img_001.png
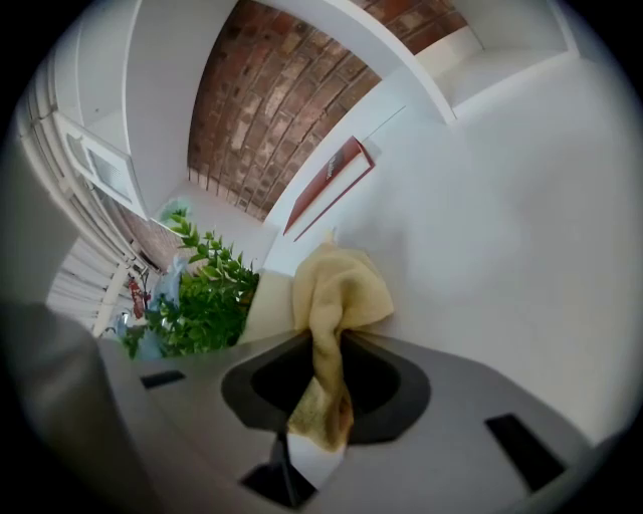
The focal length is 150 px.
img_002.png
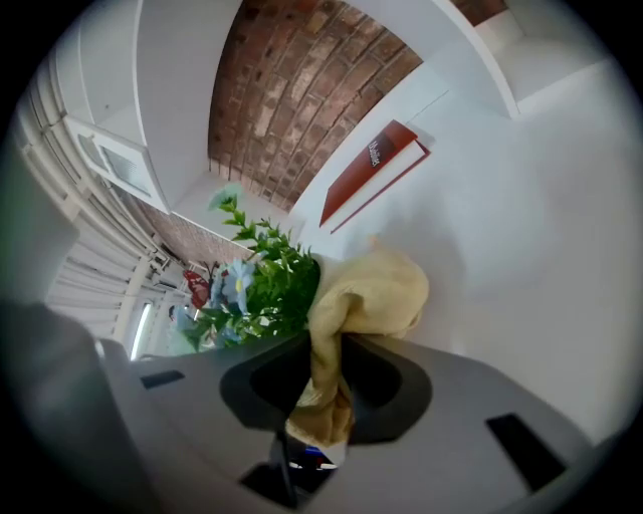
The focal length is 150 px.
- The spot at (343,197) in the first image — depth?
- 0.272m
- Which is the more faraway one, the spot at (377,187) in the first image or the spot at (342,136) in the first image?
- the spot at (342,136) in the first image
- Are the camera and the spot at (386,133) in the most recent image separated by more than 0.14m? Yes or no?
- yes
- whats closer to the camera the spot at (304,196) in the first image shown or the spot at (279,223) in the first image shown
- the spot at (304,196) in the first image shown
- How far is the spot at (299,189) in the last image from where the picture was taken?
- 0.640m
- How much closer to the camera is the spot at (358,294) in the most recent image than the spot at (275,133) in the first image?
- 0.318m
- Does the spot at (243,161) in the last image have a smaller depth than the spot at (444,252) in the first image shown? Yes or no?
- no
